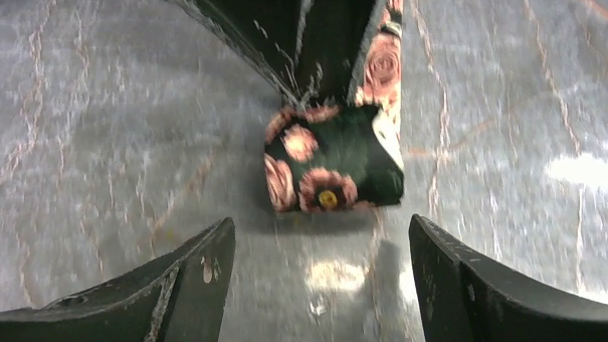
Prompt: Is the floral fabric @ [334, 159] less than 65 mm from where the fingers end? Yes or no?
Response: Yes

